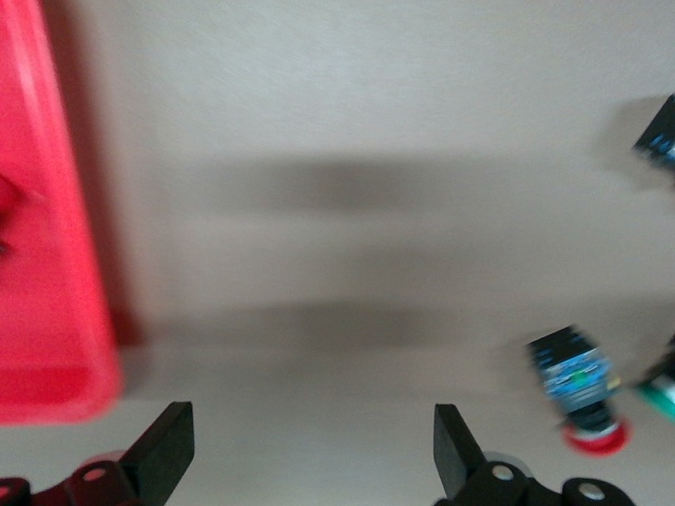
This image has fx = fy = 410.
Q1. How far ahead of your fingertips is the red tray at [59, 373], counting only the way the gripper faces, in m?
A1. ~0.097 m

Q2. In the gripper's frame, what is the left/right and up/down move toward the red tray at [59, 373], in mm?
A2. left: 172 mm, down: 22 mm

